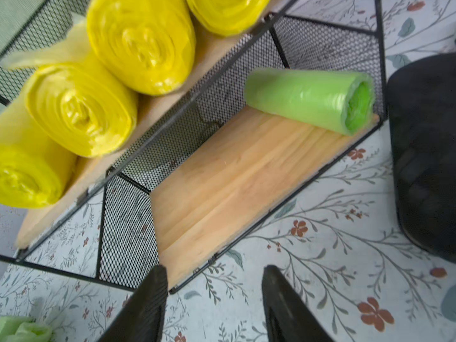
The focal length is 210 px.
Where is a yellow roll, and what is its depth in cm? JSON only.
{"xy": [141, 32], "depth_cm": 9.9}
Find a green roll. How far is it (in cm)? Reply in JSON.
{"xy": [329, 99], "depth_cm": 19.0}
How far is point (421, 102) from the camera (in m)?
0.17
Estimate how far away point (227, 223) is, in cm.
24.0
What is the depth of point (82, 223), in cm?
47.6
